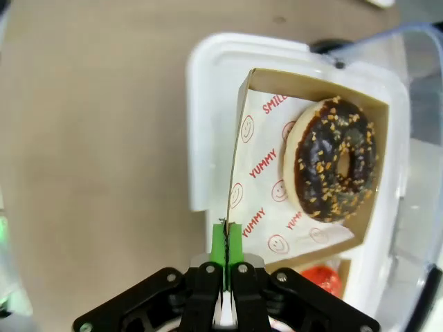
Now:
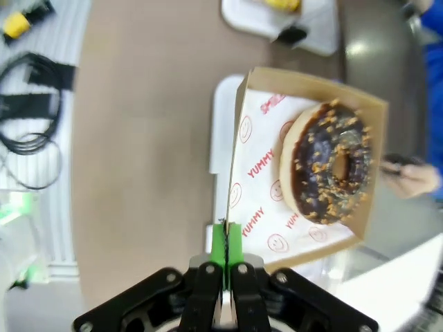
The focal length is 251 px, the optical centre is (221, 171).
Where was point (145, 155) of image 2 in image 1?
[86, 179]
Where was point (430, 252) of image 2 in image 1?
out of view
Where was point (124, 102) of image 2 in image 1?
[52, 97]
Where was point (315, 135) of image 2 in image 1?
moved
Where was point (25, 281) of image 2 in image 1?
[4, 311]
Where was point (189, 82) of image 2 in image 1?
[153, 52]
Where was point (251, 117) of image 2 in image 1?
moved
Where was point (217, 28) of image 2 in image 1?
out of view
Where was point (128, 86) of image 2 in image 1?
[58, 71]
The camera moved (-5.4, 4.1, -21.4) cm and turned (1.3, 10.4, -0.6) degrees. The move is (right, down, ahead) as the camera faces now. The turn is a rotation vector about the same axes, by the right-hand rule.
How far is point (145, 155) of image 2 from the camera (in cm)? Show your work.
Same point in image 1: (86, 179)
Lens distortion: too large to triangulate
Estimated depth ≈ 42.9 cm
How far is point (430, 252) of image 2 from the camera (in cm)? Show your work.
Same point in image 1: out of view, so can't triangulate
Estimated depth ≈ 102.0 cm
